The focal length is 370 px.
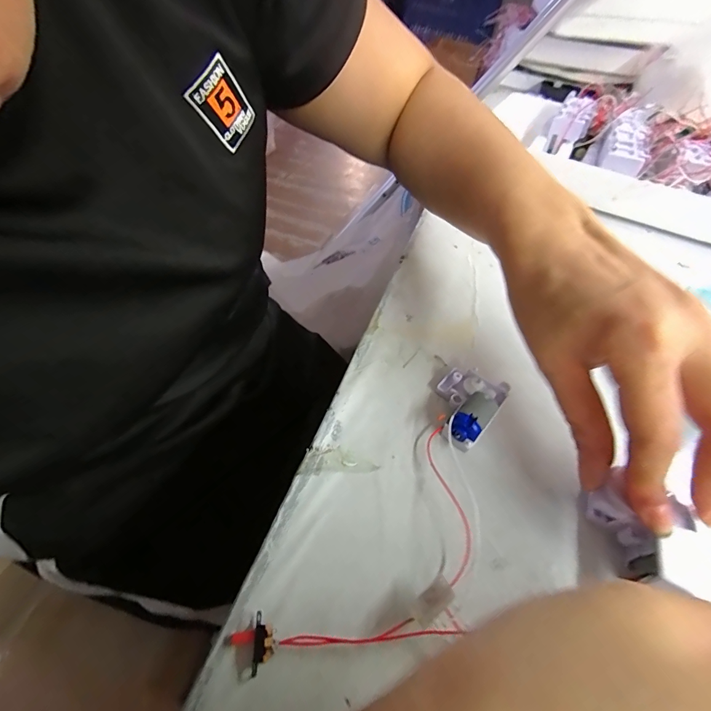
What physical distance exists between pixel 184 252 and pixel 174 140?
57 millimetres

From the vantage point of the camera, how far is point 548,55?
0.692 meters

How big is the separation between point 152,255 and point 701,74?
0.814 meters

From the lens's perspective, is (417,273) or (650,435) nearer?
(650,435)

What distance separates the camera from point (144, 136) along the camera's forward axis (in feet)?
0.603

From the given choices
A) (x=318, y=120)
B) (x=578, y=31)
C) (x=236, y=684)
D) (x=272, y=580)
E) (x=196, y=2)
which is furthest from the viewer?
(x=578, y=31)

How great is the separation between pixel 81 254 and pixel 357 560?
0.186 metres

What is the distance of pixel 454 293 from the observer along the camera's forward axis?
290 millimetres

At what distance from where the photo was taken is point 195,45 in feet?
0.611

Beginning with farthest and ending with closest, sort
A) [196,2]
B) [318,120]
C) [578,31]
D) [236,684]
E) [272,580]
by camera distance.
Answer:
[578,31], [318,120], [196,2], [272,580], [236,684]

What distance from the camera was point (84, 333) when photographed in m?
0.176

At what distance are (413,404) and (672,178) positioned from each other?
0.388 metres

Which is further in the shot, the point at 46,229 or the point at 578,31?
the point at 578,31

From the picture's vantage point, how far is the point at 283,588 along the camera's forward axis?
14.9 centimetres

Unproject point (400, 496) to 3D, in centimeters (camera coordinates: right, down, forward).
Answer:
(2.2, 6.9, 18.0)

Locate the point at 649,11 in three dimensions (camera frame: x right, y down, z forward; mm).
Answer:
(489, -571, 611)

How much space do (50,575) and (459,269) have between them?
428 millimetres

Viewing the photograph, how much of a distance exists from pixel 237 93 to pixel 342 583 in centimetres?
25.9

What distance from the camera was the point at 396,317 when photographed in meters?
0.264

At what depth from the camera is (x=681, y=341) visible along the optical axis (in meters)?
0.143

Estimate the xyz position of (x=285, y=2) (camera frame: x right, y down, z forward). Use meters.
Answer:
(-0.040, -0.205, 0.213)

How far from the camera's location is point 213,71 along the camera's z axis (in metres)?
0.195

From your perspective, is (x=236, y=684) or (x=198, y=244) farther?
(x=198, y=244)
